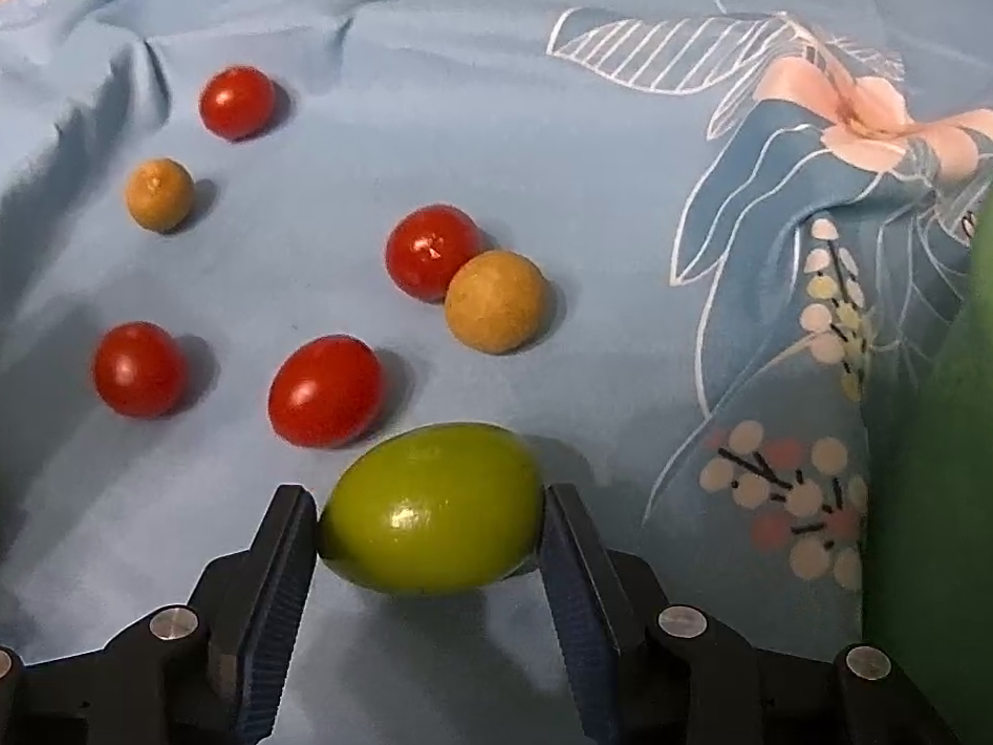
- the bright green fruit width: 4.0 centimeters
